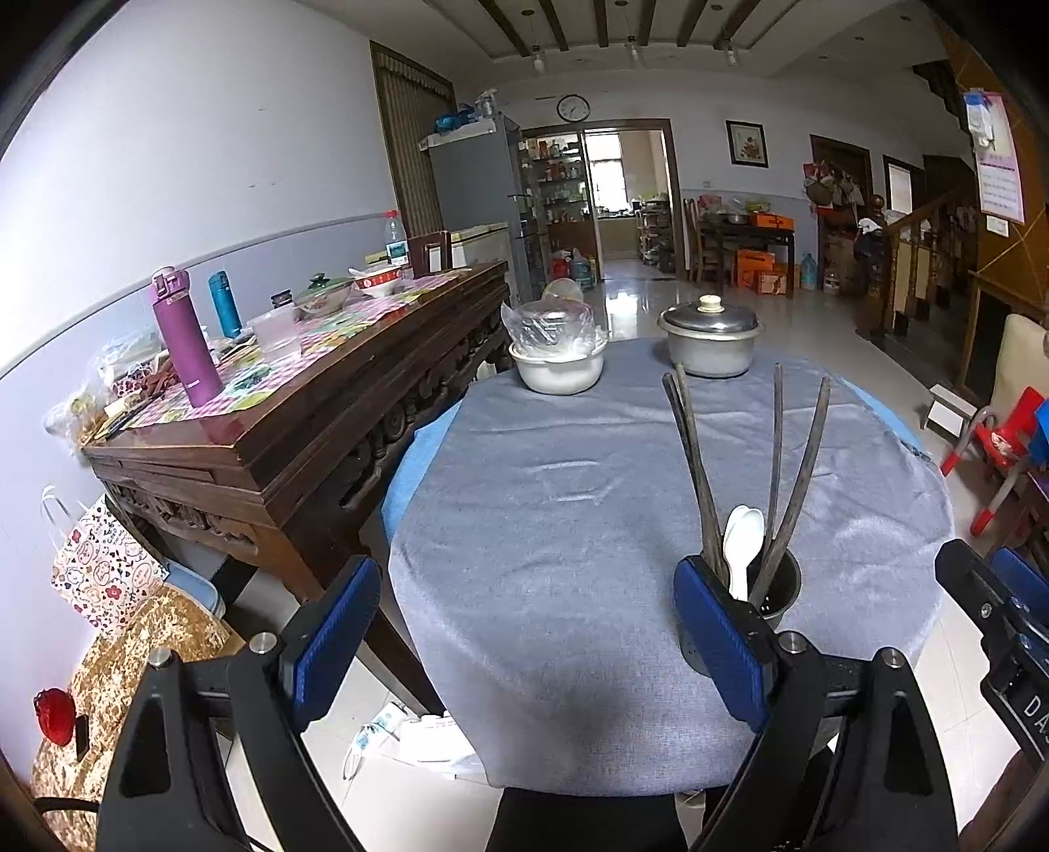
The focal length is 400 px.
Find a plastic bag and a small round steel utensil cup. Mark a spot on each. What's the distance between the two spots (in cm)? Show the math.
Plastic bag: pixel (551, 329), depth ≈ 66.0 cm
Small round steel utensil cup: pixel (785, 590), depth ≈ 23.4 cm
Difference in the image plane ≈ 33.6 cm
Depth difference = 66.0 - 23.4 = 42.6 cm
Total distance = sqrt(difference in the image plane^2 + depth difference^2) = sqrt(33.6^2 + 42.6^2) = 54.3 cm
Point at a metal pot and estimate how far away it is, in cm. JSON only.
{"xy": [712, 335], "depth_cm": 64.5}
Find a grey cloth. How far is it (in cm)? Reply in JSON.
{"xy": [551, 519], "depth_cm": 46.6}
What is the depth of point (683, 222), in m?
3.98
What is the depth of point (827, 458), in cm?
45.9
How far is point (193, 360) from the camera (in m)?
0.43
